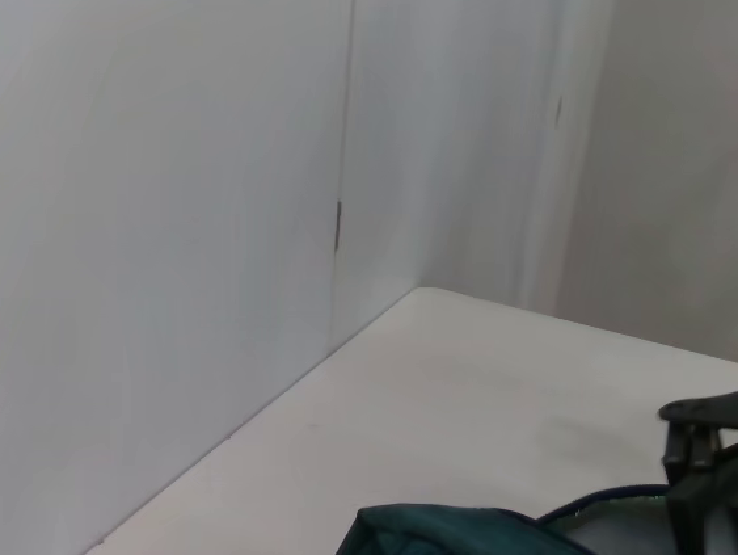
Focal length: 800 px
**please estimate depth for the spot at pixel 396,277
Roughly is fine. Don't use digits.**
Eighty-three centimetres.

**please estimate depth for the spot at pixel 648,200
Roughly is fine. Don't use digits.**
One hundred sixty-five centimetres.

**please estimate depth for the spot at pixel 657,331
Roughly is fine. Don't use digits.**
One hundred seventy-three centimetres.

**please estimate depth for the spot at pixel 244,339
Roughly is fine. Don't use digits.**
Fifty-seven centimetres.

**please estimate depth for the spot at pixel 328,91
Roughly is fine. Don't use digits.**
Fifty-nine centimetres.

**please estimate depth for the spot at pixel 701,1
Roughly is fine. Don't use digits.**
One hundred fifty centimetres.

**Now find how far the spot at pixel 396,277 is from the spot at pixel 657,331. Roughly is fine. Don't use digits.**
One hundred eight centimetres.

